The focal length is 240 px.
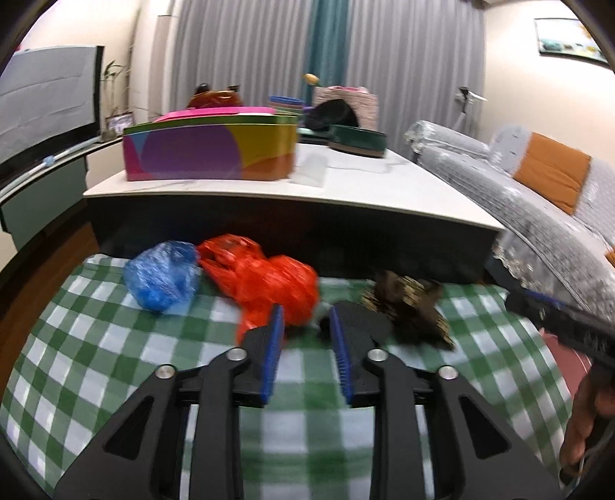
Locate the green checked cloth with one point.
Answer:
[96, 346]

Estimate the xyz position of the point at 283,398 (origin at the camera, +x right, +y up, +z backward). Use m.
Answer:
(-0.019, -0.114, -0.157)

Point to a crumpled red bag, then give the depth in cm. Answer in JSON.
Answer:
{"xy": [265, 278], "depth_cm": 17.0}

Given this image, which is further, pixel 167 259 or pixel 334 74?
pixel 334 74

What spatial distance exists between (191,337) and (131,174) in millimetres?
230

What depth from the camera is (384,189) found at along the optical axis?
0.926 ft

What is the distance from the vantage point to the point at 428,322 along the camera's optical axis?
0.174 meters

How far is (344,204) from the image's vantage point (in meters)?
0.232

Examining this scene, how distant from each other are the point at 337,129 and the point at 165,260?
1.480 feet

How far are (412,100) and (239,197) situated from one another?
2182 mm

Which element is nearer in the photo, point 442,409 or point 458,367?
point 442,409

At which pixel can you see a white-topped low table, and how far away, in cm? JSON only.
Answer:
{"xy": [346, 189], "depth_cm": 26.2}

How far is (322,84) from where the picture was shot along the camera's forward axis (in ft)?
5.065

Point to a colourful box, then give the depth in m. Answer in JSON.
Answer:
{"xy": [211, 150], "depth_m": 0.232}

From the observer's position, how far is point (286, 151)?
24.7cm

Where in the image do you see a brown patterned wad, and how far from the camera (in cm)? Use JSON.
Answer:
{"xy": [409, 305], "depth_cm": 18.7}

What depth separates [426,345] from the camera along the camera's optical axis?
208 mm

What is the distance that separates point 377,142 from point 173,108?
6.675 feet

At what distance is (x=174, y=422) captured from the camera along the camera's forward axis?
4.7 centimetres

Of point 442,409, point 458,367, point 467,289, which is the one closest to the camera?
point 442,409

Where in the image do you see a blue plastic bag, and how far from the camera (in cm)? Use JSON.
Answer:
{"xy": [161, 275], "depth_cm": 20.1}

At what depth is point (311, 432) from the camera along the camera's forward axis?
13.5cm

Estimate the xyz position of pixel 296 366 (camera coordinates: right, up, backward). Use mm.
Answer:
(-10, -97, -183)
